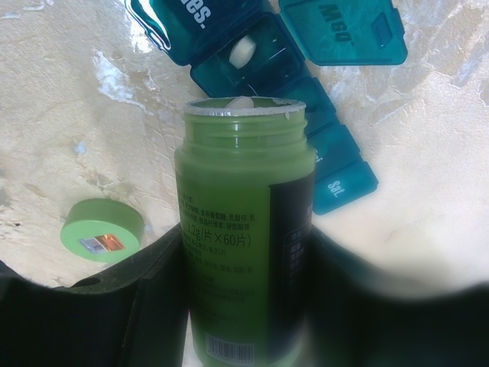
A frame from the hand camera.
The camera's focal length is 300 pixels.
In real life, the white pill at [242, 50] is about 1.1 centimeters long.
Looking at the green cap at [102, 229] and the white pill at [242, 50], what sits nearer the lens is the white pill.
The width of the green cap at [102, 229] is 4.7 centimeters.
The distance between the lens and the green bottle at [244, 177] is 8.3 centimeters.
